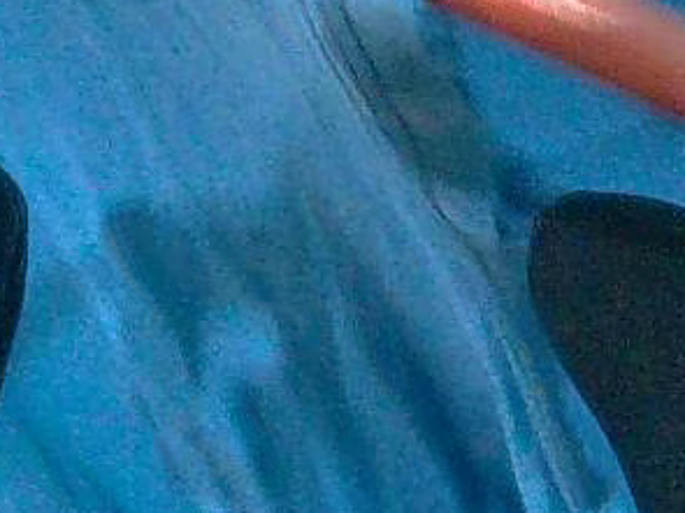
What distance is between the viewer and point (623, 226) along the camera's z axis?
0.091 meters

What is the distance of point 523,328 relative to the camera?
0.117 metres

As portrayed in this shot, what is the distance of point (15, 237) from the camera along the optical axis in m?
0.092

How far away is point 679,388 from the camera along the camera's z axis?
8.3cm

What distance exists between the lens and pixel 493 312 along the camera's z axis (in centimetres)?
11.5
